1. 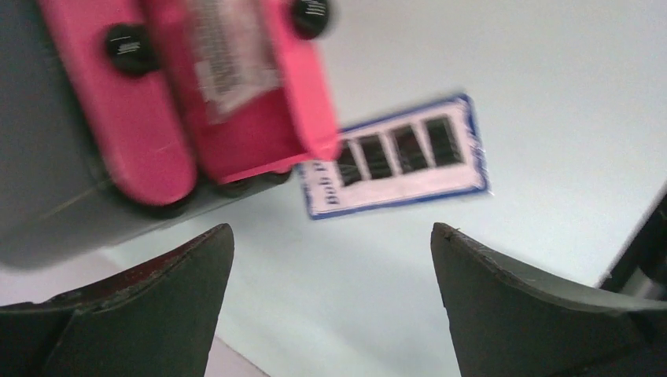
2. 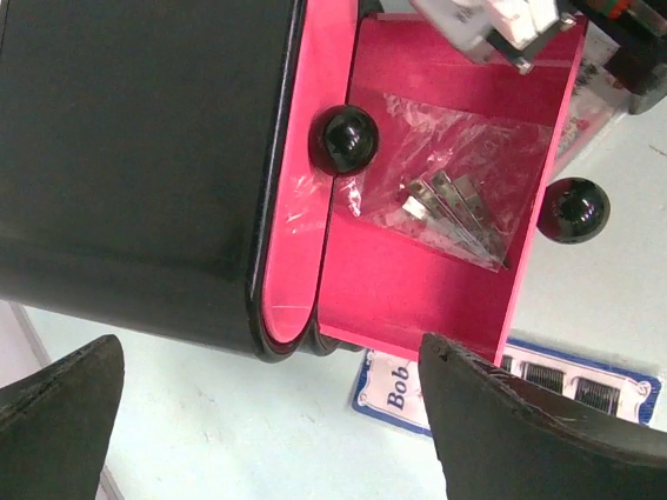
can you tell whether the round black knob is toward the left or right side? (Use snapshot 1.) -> left
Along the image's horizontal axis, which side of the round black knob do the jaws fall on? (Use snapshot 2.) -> left
